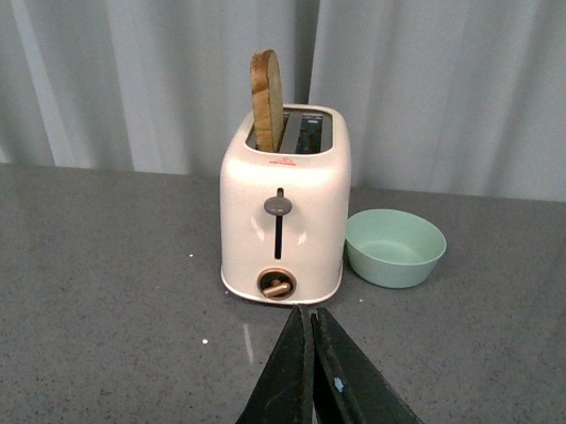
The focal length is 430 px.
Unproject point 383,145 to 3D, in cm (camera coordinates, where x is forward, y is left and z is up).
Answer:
(68.5, -15.9, 10.6)

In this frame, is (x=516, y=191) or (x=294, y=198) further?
(x=516, y=191)

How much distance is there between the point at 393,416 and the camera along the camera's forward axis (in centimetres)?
6.4

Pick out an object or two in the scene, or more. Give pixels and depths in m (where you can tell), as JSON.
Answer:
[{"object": "bread slice", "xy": [266, 99], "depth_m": 0.405}, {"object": "cream toaster", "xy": [284, 221]}, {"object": "mint green bowl", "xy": [394, 248], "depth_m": 0.560}]

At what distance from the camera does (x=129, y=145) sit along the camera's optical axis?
2.350ft

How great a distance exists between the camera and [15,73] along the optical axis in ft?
2.219

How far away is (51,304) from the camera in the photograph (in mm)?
444

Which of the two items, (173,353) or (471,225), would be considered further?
(471,225)

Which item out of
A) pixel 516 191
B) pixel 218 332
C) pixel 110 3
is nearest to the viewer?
pixel 218 332

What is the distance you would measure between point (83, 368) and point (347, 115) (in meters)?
0.501

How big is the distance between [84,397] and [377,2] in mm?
580

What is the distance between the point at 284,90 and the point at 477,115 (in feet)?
0.949

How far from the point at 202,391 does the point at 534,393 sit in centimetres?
29.0

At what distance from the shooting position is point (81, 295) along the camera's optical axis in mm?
458

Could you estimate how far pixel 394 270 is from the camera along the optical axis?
0.467m

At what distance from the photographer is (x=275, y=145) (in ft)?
1.426

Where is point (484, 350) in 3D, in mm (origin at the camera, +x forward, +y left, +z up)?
(413, -197, -135)

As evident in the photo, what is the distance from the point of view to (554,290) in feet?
1.645
